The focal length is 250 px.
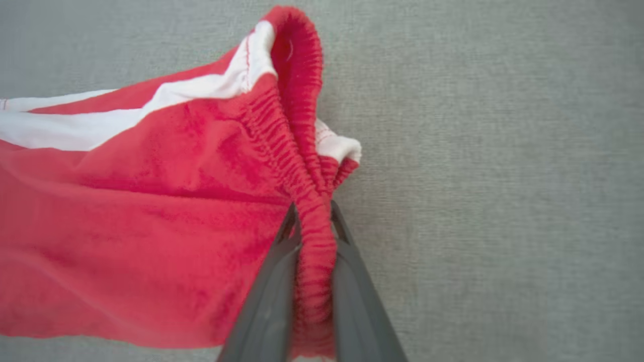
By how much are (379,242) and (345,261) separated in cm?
5.7

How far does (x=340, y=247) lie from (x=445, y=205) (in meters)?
0.072

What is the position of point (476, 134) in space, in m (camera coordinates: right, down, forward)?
(0.080, -0.023, 0.125)

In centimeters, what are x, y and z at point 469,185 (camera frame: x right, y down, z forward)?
(7.3, 0.3, 12.0)

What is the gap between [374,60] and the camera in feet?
0.479

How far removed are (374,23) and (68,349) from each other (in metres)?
0.282

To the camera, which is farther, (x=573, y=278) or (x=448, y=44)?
(x=448, y=44)

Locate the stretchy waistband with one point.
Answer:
[282,141]

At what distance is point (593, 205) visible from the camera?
109mm

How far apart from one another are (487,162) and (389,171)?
1.91 inches

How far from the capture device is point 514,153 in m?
0.120

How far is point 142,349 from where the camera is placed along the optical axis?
134mm

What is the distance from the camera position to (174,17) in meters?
0.190

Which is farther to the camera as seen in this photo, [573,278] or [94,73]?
[94,73]

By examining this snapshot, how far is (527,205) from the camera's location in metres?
0.114

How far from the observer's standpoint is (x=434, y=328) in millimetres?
111

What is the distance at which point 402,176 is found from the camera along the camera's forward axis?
0.125 meters

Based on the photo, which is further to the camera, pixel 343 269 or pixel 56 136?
pixel 56 136
